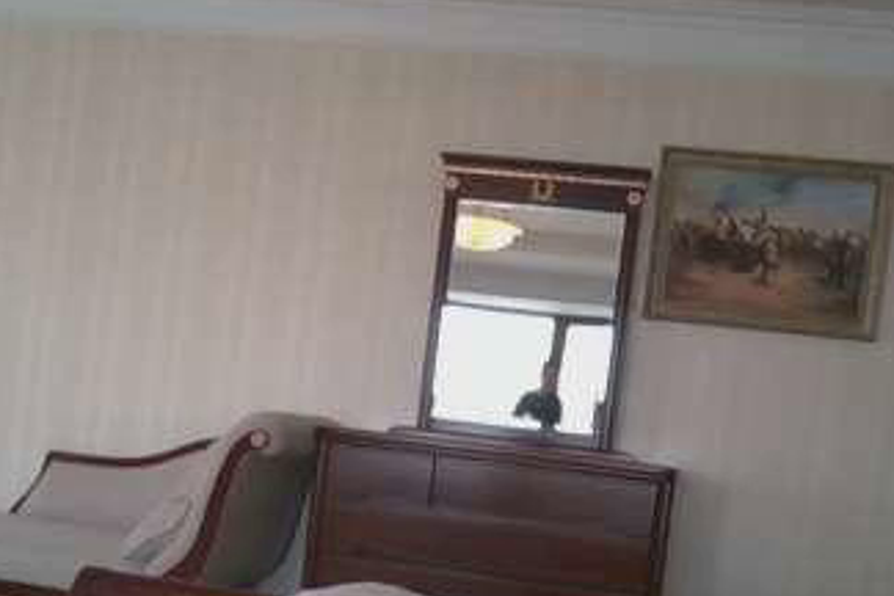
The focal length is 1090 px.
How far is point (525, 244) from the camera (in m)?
3.693
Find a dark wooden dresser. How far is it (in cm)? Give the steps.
Position in the image: (475, 520)
Edges: (315, 504), (665, 548)
Span in the image = sqrt((665 - 315)^2 + (548 - 504)^2) = 353 px
Physical span ≈ 108.4 cm
Distance from the camera = focal length * physical span / span in the image = 1090 * 108.4 / 353 = 334.7 cm
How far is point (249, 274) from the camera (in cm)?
384.6
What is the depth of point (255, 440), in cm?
314.4
